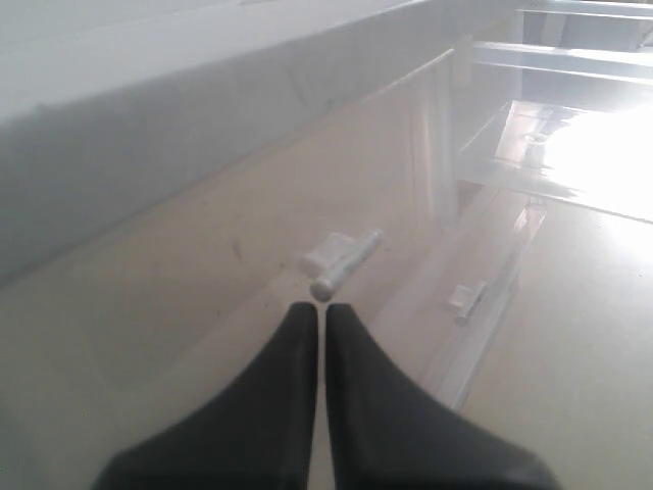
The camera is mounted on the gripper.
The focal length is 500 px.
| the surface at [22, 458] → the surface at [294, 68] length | 7.8 cm |
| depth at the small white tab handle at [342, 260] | 12.3 cm |
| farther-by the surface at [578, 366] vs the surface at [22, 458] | 26.9 cm |
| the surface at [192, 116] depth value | 7.7 cm |
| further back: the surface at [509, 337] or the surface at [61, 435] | the surface at [509, 337] |
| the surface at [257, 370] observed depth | 8.3 cm |
